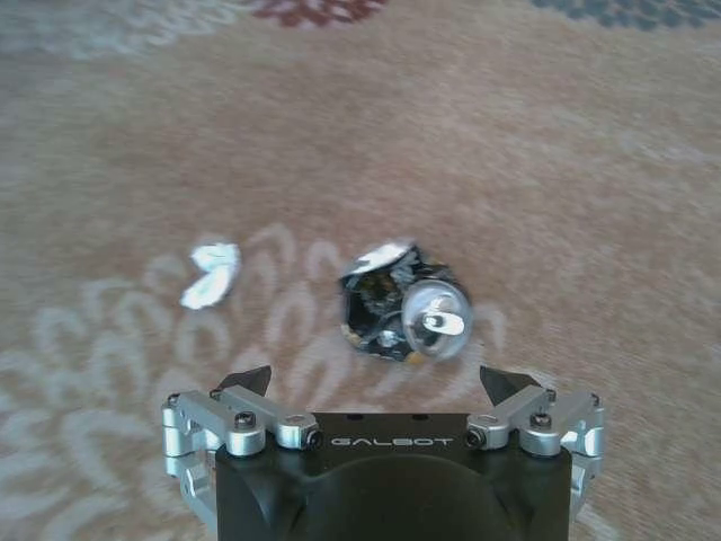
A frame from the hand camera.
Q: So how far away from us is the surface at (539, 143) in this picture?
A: about 45.1 centimetres
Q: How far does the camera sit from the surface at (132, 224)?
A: about 39.2 centimetres
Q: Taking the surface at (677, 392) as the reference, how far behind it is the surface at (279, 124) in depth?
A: about 16.9 centimetres
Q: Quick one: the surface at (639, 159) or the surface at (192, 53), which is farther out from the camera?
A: the surface at (192, 53)
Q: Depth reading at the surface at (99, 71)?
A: about 52.8 centimetres
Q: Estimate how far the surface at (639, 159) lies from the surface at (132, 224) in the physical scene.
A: about 49.1 centimetres
